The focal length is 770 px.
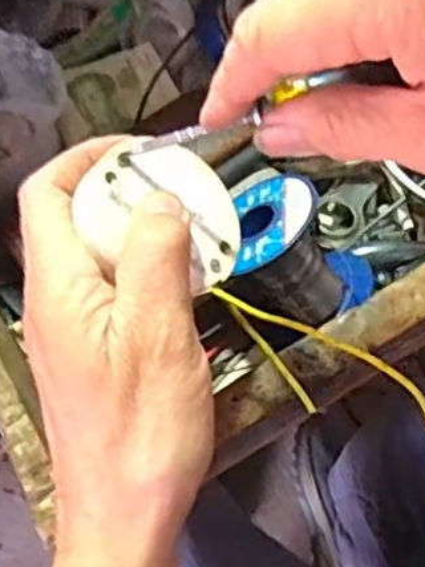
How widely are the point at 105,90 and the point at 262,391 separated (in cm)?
23.3

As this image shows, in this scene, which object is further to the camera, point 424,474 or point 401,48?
point 424,474

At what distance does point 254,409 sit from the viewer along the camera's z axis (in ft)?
1.042

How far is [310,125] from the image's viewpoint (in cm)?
22.9

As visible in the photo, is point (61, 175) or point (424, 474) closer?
point (61, 175)

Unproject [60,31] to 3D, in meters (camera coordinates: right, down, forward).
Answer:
(-0.087, -0.144, 0.436)

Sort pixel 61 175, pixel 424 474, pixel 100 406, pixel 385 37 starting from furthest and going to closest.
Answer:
pixel 424 474 → pixel 61 175 → pixel 100 406 → pixel 385 37

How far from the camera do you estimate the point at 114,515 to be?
24.9 cm

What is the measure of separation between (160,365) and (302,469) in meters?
0.726

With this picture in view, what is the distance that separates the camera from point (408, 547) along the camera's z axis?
1.824 feet

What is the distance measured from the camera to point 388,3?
0.599ft

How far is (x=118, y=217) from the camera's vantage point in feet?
0.887

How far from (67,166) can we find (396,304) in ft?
0.487

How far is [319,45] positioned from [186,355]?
10.5 cm

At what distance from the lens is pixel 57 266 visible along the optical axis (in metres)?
0.263

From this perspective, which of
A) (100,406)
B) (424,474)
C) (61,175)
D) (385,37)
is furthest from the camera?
(424,474)

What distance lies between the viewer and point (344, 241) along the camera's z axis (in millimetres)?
436

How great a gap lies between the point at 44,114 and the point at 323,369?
7.95 inches

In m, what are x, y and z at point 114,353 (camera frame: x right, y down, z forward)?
(-0.031, 0.022, 0.247)

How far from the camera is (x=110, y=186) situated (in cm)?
27.3

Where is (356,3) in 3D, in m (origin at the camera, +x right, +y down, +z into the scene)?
(0.035, -0.068, 0.186)

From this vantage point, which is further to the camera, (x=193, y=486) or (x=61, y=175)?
(x=61, y=175)
